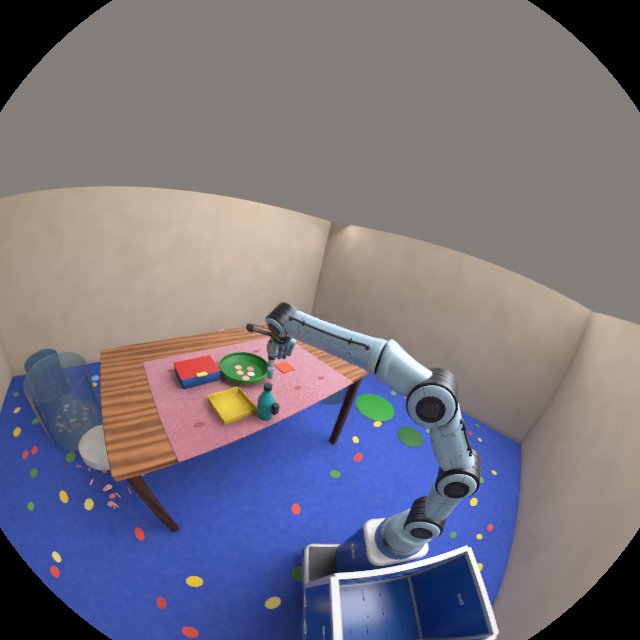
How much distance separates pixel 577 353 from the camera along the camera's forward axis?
1.328m

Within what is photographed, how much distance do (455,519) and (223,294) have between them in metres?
3.267

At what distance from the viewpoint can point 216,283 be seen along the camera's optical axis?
2.518 meters

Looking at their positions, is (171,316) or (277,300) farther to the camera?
(277,300)

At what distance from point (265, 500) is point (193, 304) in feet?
7.074

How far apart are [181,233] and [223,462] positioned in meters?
2.148

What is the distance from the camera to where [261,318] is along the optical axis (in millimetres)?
3244

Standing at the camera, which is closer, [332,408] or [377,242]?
[332,408]

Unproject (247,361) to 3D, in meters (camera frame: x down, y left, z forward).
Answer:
(0.231, 0.404, 1.225)

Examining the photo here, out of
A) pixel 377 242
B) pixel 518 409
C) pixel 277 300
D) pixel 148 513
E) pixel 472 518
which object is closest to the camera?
pixel 148 513

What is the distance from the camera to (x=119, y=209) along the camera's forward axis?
137.7 cm

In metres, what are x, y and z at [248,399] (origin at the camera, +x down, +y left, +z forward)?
(0.343, 0.308, 0.919)

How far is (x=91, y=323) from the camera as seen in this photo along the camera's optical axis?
59.57 inches

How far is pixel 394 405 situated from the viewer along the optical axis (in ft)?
7.734

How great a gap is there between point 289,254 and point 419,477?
305.6 centimetres

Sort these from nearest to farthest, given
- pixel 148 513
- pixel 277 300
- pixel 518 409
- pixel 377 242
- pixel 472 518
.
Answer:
pixel 148 513 < pixel 472 518 < pixel 518 409 < pixel 377 242 < pixel 277 300

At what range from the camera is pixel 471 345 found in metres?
2.282

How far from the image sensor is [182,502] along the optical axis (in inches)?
35.67

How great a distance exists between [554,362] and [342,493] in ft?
8.390

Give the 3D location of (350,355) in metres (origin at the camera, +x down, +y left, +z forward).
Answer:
(0.078, -0.067, 0.496)

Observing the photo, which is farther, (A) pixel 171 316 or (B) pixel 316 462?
(A) pixel 171 316

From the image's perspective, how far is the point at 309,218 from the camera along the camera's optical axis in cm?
312.3

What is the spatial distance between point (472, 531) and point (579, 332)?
7.323 feet
